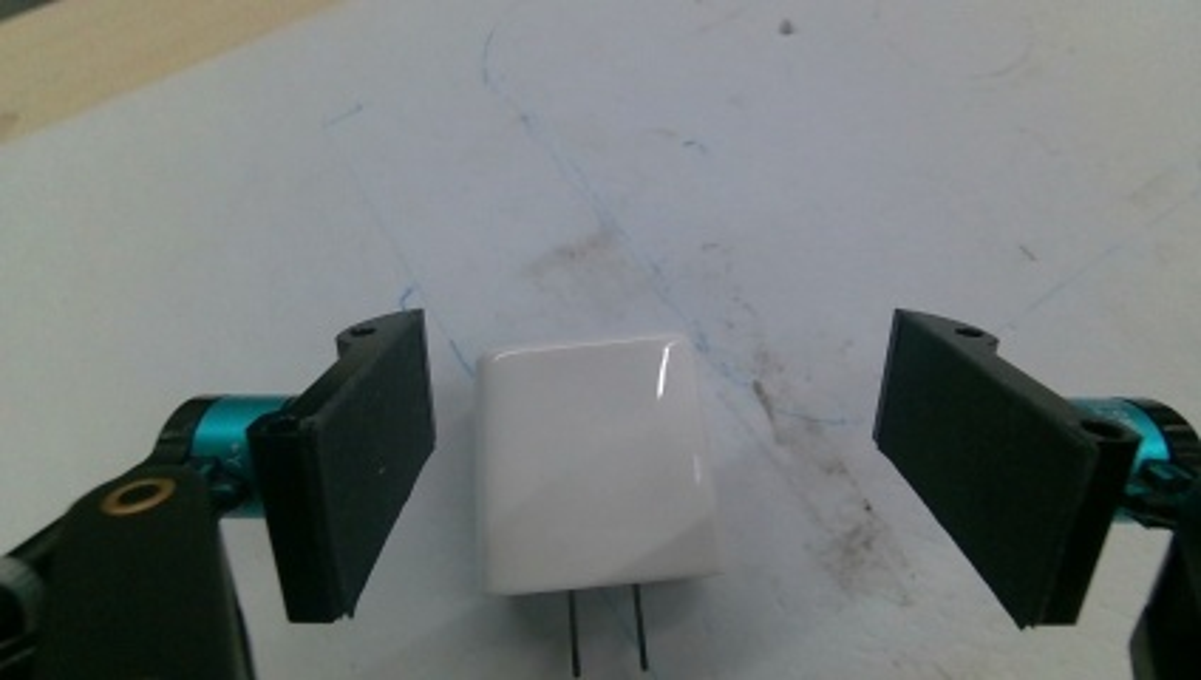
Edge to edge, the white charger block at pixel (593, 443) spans 4 cm.
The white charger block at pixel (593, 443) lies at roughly 12 cm from the camera.
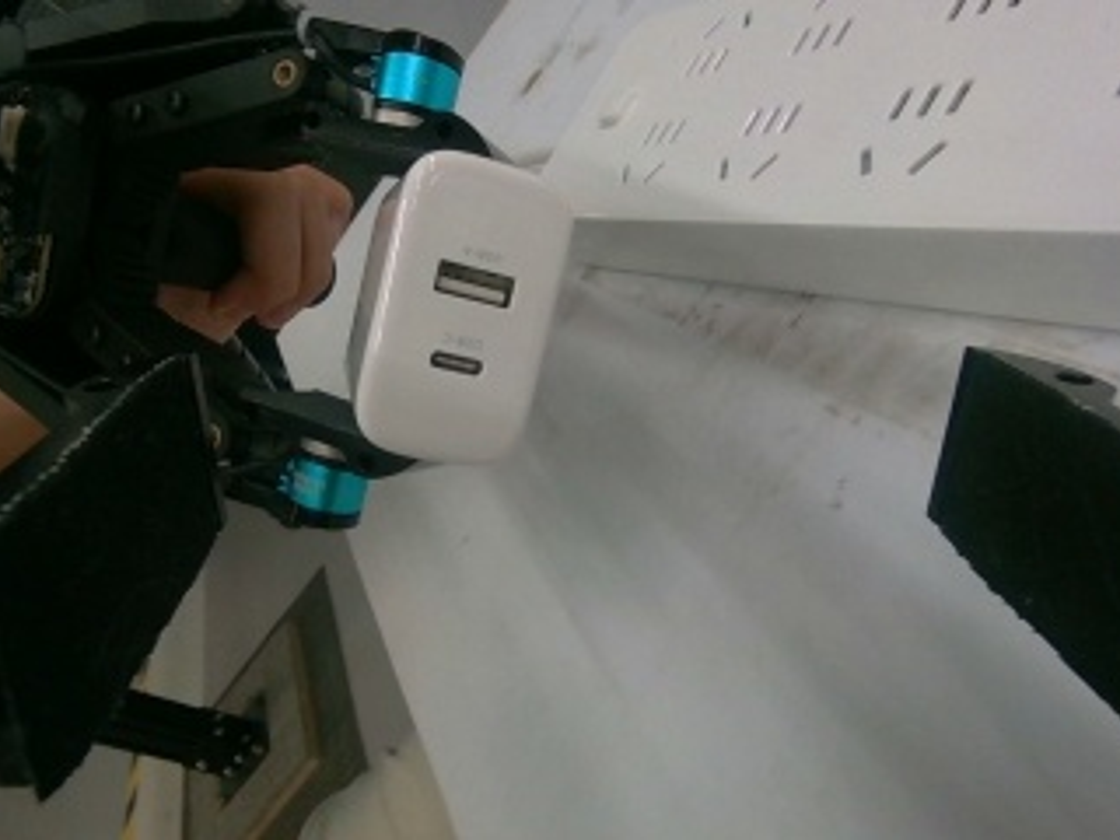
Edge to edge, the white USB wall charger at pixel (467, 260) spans 3 cm.
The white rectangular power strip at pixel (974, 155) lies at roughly 14 cm from the camera.
